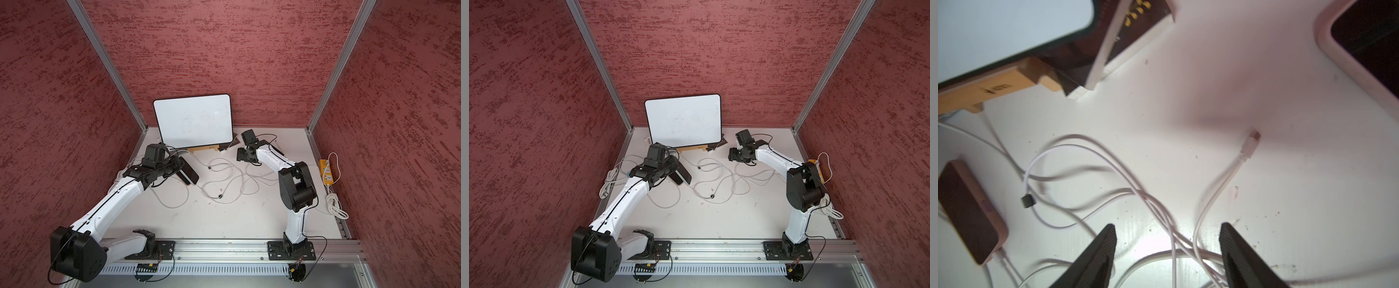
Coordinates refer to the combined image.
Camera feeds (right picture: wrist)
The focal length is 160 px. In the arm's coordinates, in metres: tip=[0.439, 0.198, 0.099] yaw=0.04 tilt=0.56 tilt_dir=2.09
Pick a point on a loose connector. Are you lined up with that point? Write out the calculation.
Loose connector: pixel (1251, 142)
Going straight down, the gripper lands at: (1187, 194)
Gap right in the picture ≈ 0.063 m
Gap up in the picture ≈ 0.052 m
Picture right, in the arm's axes = (cos(yaw), sin(yaw)) = (cos(0.04), sin(0.04)) = (0.999, 0.040)
Picture up, in the arm's axes = (-sin(yaw), cos(yaw)) = (-0.040, 0.999)
Move = gap right × picture right + gap up × picture up = 0.063 × (0.999, 0.040) + 0.052 × (-0.040, 0.999) = (0.061, 0.054) m
Goal = tip + move = (0.439, 0.198) + (0.061, 0.054) = (0.500, 0.252) m
Distance to move = √(0.061² + 0.054²) = 0.081 m
Lined up (within 0.02 m)? 0.081 ≥ 0.02, so no
